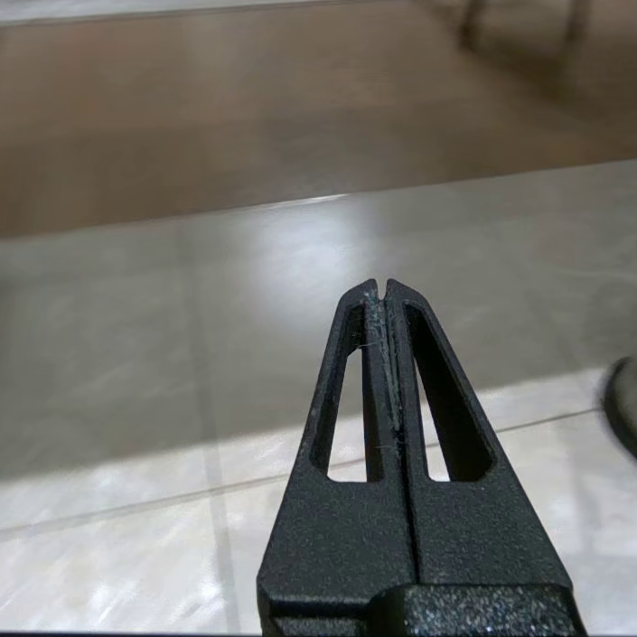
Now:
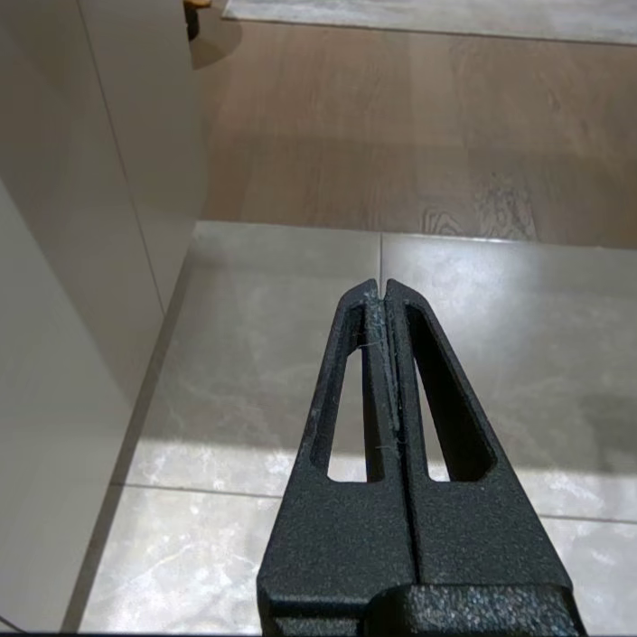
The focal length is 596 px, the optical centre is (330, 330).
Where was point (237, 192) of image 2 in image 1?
[18, 204]
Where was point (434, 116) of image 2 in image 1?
[220, 91]
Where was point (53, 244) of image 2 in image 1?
out of view
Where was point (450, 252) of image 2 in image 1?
[257, 221]
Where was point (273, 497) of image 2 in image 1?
[105, 513]
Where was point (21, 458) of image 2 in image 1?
out of view
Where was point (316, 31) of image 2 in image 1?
[84, 24]
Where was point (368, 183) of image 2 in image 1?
[161, 170]
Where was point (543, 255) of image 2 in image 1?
[349, 206]
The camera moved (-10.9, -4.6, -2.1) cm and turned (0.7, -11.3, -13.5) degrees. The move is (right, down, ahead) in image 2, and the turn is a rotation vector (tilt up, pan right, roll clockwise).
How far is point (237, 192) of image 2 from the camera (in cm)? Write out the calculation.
In image 1: (18, 204)
Lens distortion: small
With the camera's turn undone = (18, 204) rotated by (-0.7, 11.3, 13.5) degrees = (188, 169)
Shift in x = 188 - 237 = -49 px
Pixels from centre = 188 - 330 = -142 px
Depth = (focal length · move right - pixels from centre · move ahead) / shift = (596 · (-10.9) - (-142) · (-2.1)) / (-49) = (-6496.4 - 298.2) / (-49) = -6794.6 / (-49) = 138.7 cm
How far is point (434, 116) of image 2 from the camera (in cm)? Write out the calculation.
In image 1: (220, 91)
Lens distortion: small
With the camera's turn undone = (220, 91) rotated by (-0.7, 11.3, 13.5) degrees = (395, 96)
Shift in x = 395 - 434 = -39 px
Pixels from centre = 395 - 330 = 65 px
Depth = (focal length · move right - pixels from centre · move ahead) / shift = (596 · (-10.9) - 65 · (-2.1)) / (-39) = (-6496.4 - (-136.5)) / (-39) = -6359.9 / (-39) = 163.1 cm
